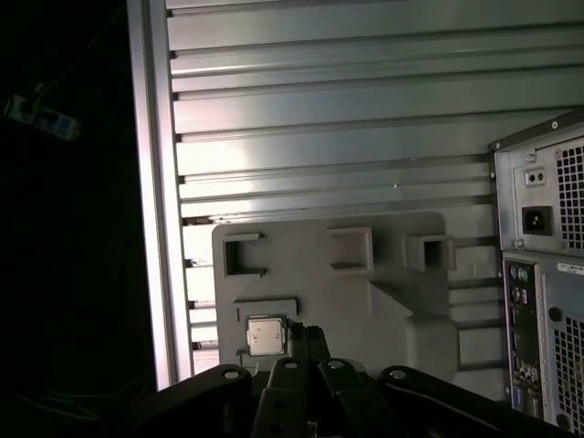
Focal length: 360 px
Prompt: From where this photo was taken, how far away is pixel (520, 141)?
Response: 29.5 centimeters.

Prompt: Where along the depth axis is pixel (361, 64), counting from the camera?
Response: 34.1 centimeters.

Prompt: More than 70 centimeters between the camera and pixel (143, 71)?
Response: No.

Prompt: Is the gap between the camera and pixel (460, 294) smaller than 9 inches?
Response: No.

